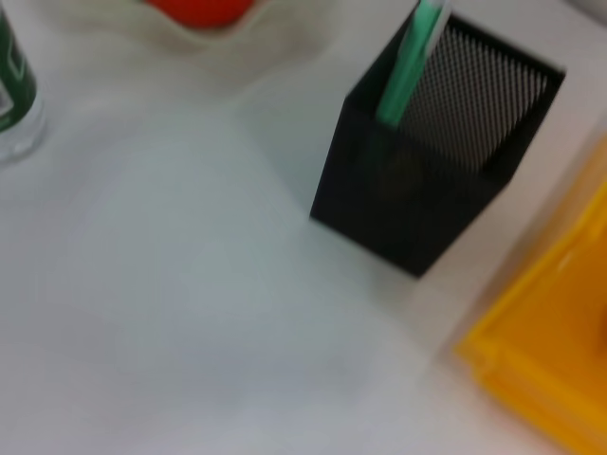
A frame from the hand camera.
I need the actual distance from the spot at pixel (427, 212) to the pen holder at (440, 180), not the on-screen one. 0.028 m
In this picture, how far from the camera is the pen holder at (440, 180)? 0.236 m
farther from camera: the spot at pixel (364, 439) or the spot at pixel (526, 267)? the spot at pixel (526, 267)
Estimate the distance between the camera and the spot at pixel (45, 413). 0.265 m
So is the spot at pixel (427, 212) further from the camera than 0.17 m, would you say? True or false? true
